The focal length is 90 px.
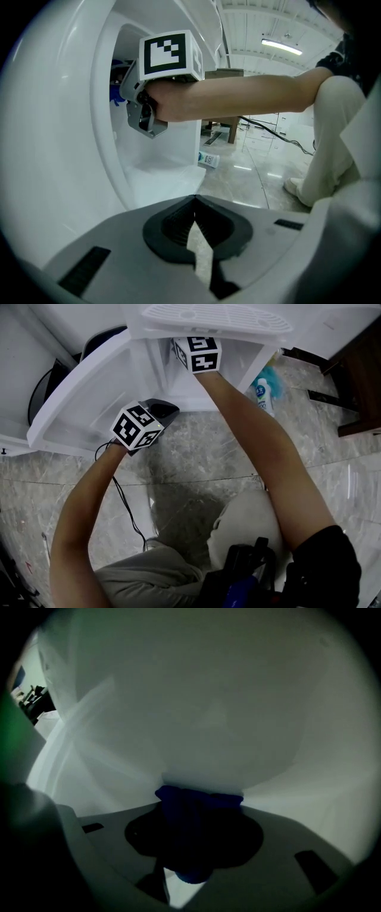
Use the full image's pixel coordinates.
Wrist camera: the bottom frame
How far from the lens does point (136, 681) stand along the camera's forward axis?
2.38 inches

